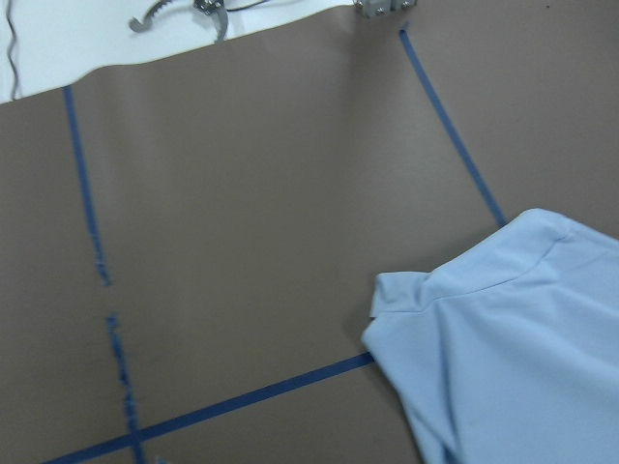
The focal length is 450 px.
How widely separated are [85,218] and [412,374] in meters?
0.377

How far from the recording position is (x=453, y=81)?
52.1cm

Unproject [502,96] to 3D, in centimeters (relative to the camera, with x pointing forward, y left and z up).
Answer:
(51.1, -21.9, 15.7)

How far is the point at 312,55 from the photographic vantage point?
1.796ft

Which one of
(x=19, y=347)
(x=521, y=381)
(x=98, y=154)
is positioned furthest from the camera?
(x=98, y=154)

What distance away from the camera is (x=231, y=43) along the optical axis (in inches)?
22.13

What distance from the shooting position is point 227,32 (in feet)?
2.277

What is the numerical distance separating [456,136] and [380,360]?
0.843 ft

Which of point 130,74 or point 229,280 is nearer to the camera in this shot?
point 229,280

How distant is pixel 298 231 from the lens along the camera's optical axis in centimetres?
47.0

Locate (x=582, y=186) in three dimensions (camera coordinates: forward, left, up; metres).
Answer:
(0.467, -0.284, 0.051)

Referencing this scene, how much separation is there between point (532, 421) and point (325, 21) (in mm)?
496

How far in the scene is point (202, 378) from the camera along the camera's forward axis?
0.426m

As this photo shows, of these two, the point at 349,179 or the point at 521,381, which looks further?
the point at 349,179

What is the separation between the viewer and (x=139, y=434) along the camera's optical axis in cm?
41.1

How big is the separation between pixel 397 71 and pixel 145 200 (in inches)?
12.81

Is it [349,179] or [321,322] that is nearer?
[321,322]

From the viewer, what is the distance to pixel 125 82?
546mm

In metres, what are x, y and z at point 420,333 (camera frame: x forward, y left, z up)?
(0.423, -0.104, -0.093)

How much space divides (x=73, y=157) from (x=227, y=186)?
0.618 feet

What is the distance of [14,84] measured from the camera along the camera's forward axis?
2.283ft

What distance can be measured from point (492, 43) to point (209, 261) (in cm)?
41.7

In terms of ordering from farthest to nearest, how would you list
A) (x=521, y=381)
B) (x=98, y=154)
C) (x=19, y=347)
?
(x=98, y=154) → (x=19, y=347) → (x=521, y=381)
